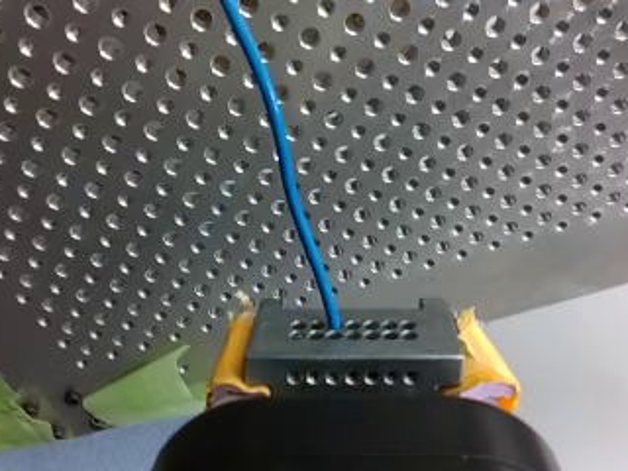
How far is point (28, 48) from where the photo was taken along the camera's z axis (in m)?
0.251

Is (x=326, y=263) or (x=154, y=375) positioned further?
(x=154, y=375)

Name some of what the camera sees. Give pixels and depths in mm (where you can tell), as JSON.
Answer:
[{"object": "blue cable", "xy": [291, 167]}, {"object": "grey connector", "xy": [356, 340], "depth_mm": 114}, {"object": "perforated table", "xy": [530, 148], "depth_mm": 306}]

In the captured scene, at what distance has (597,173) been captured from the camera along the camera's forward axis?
321mm

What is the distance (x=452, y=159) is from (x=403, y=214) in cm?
4.1

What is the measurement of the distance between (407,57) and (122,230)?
0.545 ft

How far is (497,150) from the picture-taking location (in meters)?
0.304

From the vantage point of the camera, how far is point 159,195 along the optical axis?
299 millimetres

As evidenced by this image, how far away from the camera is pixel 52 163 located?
0.283 meters

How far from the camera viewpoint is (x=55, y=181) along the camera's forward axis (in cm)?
28.9

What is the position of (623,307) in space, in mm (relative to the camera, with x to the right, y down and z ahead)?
(212, 49, 397)

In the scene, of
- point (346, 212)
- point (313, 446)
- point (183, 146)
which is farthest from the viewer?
point (346, 212)

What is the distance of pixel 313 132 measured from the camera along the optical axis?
0.287m

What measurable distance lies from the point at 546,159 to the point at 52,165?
249 millimetres

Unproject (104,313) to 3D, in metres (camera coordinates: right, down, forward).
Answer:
(-0.120, 0.045, 0.346)

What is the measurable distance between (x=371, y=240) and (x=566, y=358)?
7.81 inches

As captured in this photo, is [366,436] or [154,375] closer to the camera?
[366,436]

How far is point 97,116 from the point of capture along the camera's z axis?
27.0 cm
